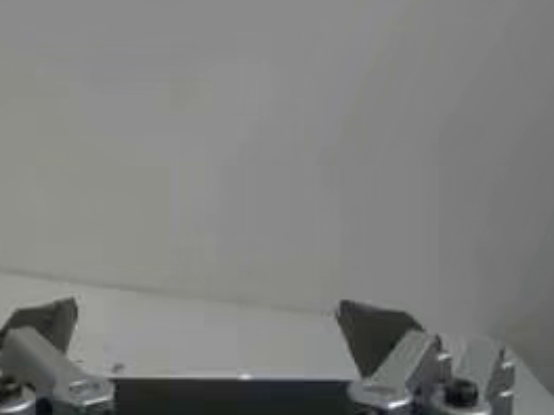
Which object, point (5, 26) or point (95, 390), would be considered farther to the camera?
point (5, 26)

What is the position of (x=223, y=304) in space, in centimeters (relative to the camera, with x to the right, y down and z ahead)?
(-5.2, 8.9, 65.2)

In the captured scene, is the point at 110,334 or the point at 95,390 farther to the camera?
the point at 110,334

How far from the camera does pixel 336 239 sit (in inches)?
24.89

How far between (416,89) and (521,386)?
0.251 m

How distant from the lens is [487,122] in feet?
1.979

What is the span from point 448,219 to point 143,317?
0.275m

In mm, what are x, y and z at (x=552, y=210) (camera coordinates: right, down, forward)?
(228, 1, 624)

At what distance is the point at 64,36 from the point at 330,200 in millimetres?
278

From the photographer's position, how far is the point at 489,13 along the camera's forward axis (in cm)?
57.9

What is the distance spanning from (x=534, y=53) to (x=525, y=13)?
0.108ft

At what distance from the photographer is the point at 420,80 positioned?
0.594 metres

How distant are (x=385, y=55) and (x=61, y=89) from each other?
283 mm

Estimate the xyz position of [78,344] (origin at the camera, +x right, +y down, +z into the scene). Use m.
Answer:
(-0.154, 0.106, 0.530)

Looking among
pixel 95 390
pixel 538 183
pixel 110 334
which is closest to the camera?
pixel 95 390

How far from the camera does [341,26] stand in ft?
1.911

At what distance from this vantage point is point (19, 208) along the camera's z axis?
24.83 inches

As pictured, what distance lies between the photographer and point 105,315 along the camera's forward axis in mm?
593

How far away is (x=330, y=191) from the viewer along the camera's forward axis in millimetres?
621

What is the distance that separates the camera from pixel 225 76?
59.7 centimetres

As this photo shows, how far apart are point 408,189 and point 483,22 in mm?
150

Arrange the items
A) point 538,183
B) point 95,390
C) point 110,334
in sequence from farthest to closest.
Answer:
1. point 538,183
2. point 110,334
3. point 95,390
